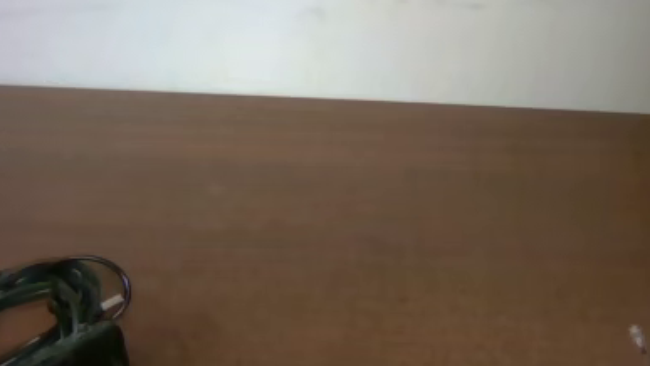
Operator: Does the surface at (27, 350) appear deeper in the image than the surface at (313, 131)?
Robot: No
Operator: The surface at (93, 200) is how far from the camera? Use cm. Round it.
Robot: 46
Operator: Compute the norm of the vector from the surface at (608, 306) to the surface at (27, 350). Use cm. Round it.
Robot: 35
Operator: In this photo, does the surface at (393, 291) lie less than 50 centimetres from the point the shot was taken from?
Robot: Yes
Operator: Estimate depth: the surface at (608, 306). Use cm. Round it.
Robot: 34
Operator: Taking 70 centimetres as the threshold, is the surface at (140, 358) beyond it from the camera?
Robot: No
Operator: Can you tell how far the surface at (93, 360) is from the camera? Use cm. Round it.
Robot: 9
